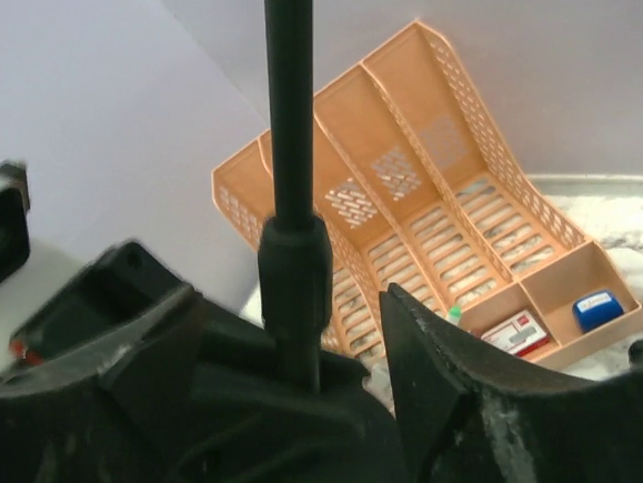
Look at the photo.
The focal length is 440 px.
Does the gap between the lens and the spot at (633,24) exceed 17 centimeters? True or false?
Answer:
True
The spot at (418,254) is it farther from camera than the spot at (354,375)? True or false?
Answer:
True
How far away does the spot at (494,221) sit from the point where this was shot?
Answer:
Somewhere near 62.4 centimeters.
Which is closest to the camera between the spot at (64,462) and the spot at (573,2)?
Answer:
Pretty sure it's the spot at (64,462).
